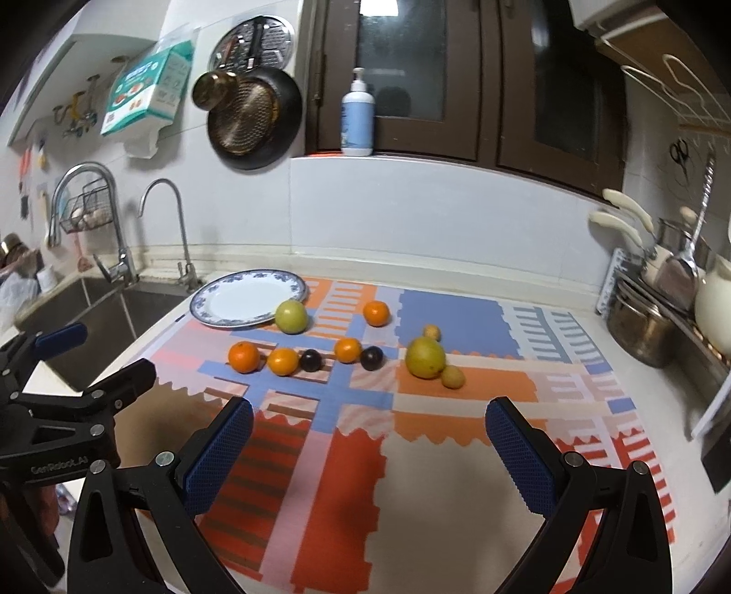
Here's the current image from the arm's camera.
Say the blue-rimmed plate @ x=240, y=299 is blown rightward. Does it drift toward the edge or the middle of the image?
the middle
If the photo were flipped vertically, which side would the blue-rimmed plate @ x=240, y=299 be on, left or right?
left
